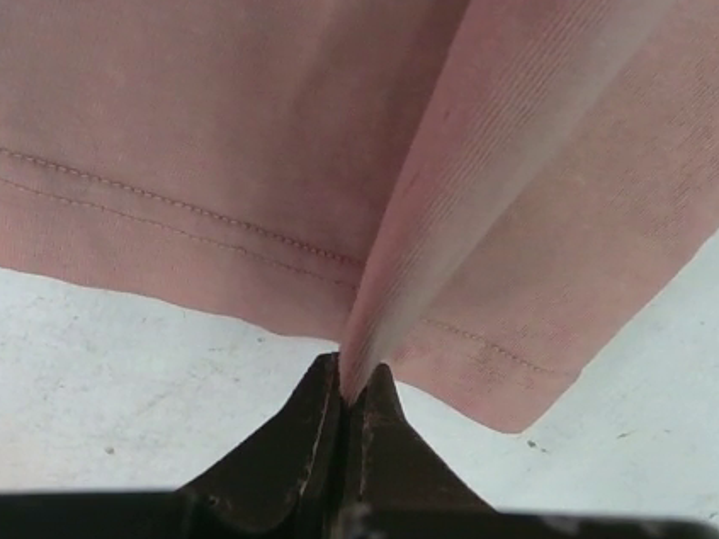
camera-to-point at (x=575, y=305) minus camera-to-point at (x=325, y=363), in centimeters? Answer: 3.4 centimetres
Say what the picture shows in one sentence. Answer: A dark gripper pinches a fold of pink fabric near its stitched edge, above a whitish surface with small specks.
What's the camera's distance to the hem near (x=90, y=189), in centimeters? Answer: 14.2 centimetres
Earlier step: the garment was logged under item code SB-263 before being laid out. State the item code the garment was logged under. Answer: Item code SB-263
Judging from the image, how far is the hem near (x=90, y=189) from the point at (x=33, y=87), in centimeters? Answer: 2.3 centimetres
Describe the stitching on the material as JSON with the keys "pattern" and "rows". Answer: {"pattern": "parallel lines", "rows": 2}
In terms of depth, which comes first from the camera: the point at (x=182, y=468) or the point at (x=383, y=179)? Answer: The point at (x=383, y=179)
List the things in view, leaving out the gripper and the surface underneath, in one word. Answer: Fabric
